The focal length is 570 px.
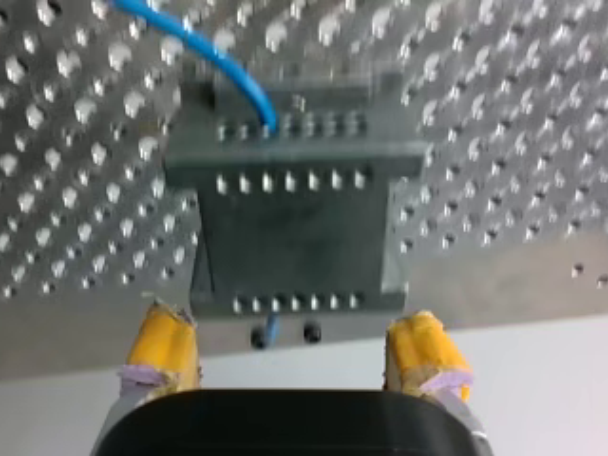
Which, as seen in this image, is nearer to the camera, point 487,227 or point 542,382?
point 487,227

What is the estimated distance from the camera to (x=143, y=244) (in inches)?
10.74

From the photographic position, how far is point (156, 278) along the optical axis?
285 millimetres

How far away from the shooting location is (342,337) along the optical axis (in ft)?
1.04

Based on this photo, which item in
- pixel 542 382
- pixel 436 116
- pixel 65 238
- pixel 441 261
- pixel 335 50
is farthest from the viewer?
pixel 542 382

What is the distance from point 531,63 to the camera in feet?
0.76

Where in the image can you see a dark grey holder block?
(299, 228)

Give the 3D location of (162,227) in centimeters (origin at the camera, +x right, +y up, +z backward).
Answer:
(-6.7, 0.0, -26.7)

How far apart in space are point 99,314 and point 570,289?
0.25m

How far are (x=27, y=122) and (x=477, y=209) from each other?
0.20 meters

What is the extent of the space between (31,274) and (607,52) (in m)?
0.27

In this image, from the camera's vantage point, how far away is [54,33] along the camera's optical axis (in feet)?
0.70

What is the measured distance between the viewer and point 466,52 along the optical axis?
8.95 inches

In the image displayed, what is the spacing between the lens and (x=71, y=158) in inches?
9.58

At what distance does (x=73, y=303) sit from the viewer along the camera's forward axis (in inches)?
11.50

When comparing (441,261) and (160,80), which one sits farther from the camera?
(441,261)

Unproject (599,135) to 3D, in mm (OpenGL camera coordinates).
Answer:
(127, 40, -254)

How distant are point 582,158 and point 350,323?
0.14m
